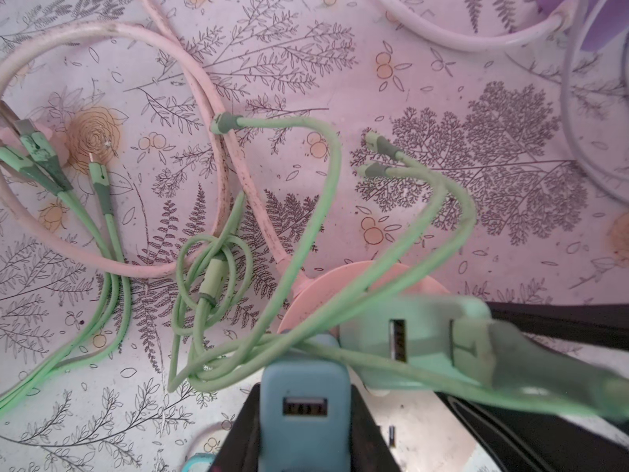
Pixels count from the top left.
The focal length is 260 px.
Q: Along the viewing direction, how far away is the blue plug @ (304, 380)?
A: 75 millimeters
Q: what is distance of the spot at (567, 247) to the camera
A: 149 millimeters
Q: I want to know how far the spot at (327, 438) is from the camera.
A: 73 millimeters
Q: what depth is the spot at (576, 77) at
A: 159 millimeters
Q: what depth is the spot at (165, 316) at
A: 160 millimeters
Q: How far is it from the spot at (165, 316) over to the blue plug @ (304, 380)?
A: 123 millimeters
